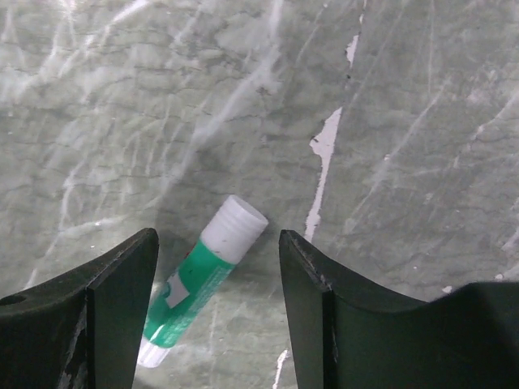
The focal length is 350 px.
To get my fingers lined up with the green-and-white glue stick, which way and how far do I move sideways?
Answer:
0.4 centimetres left
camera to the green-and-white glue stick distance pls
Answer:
around 14.2 centimetres
